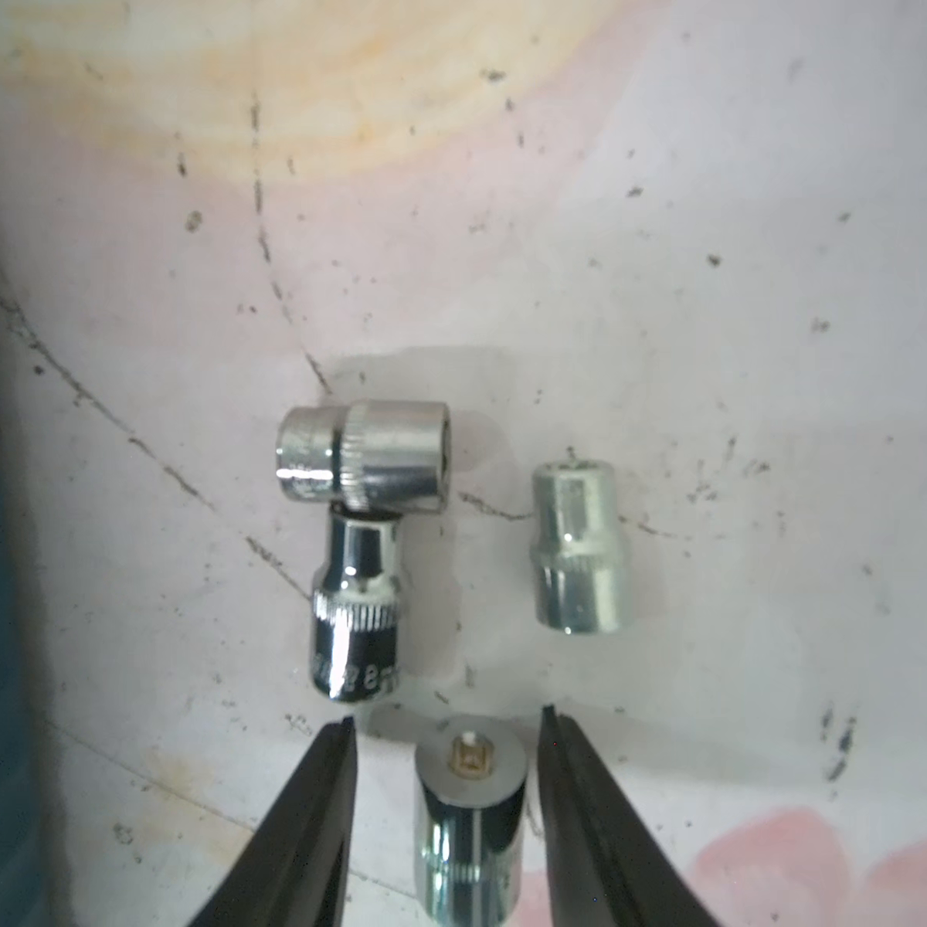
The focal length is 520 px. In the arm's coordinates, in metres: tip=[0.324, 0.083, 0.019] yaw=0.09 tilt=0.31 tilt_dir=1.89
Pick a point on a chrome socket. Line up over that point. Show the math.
Chrome socket: pixel (470, 820)
Going straight down, the gripper lands at: (444, 750)
Error right in the image: about 0.005 m
Error up in the image: about -0.002 m
Image right, in the arm's axes = (cos(yaw), sin(yaw)) = (cos(0.09), sin(0.09)) = (0.996, 0.090)
Image up, in the arm's axes = (-sin(yaw), cos(yaw)) = (-0.090, 0.996)
Move = error right * image right + error up * image up = 0.005 * (0.996, 0.090) + (-0.002) * (-0.090, 0.996) = (0.005, -0.002) m
New position = tip + move = (0.324, 0.083) + (0.005, -0.002) = (0.329, 0.081) m
Length of the move = sqrt(0.005^2 + (-0.002)^2) = 0.005 m
Lined up before the move (within 0.02 m)? 0.005 < 0.02, so yes
